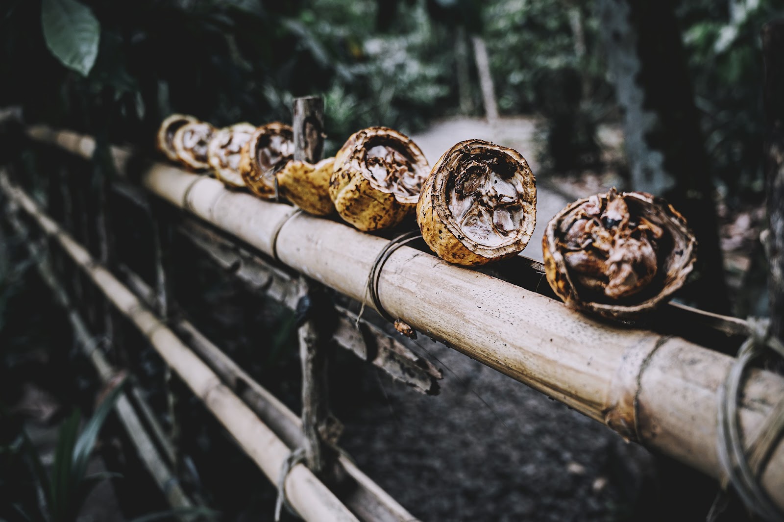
<question>Out of the vertical wooden stake @ (315, 316) and pixel (183, 66), which one is the farther away?
a. the vertical wooden stake @ (315, 316)
b. pixel (183, 66)</question>
<answer>b</answer>
<question>What distance separates the twine tied around bamboo @ (377, 276) from the camera?
a. 37 centimeters
b. 53 centimeters</question>
<answer>b</answer>
<question>So how far is the cocoa pod husk @ (619, 253) from the vertical wooden stake @ (315, 316)?
a. 58 centimeters
b. 13 centimeters
c. 35 centimeters
d. 22 centimeters</question>
<answer>c</answer>
<question>depth of the cocoa pod husk @ (619, 253)
a. 66 centimeters
b. 40 centimeters
c. 109 centimeters
d. 179 centimeters</question>
<answer>b</answer>
<question>Depth to pixel (700, 334), please.
a. 24 centimeters
b. 14 centimeters
c. 42 centimeters</question>
<answer>c</answer>
<question>What's the distance to pixel (184, 55) from the camera position?
a. 326 centimeters
b. 97 centimeters
c. 596 centimeters
d. 178 centimeters</question>
<answer>b</answer>
<question>i need the depth for pixel (404, 303)
a. 51 centimeters
b. 112 centimeters
c. 76 centimeters
d. 166 centimeters</question>
<answer>a</answer>
<question>How far does pixel (700, 334) sit from the twine tied around bamboo @ (377, 276)?
a. 25 centimeters
b. 14 centimeters</question>
<answer>a</answer>
